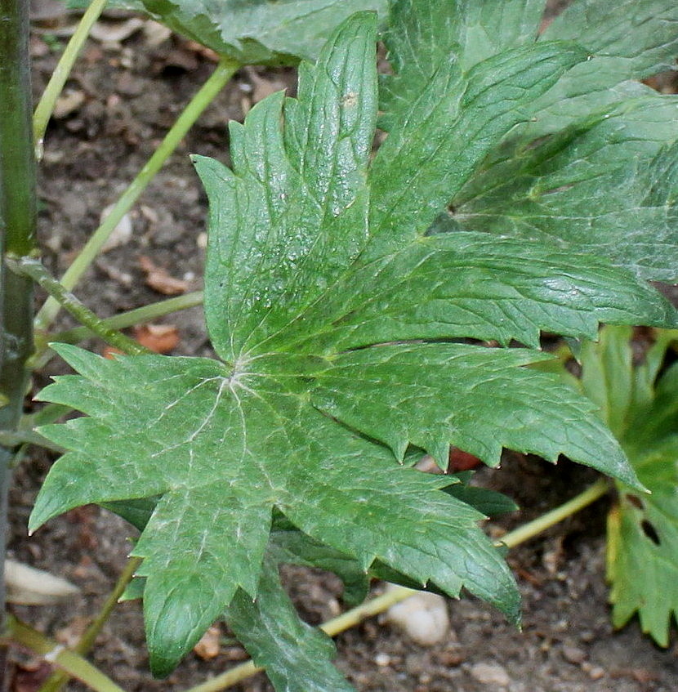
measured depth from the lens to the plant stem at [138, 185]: 34 centimeters
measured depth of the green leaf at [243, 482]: 28 centimeters
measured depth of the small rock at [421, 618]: 43 centimeters
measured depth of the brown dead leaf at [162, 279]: 47 centimeters
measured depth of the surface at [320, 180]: 31 centimeters
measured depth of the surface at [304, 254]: 31 centimeters
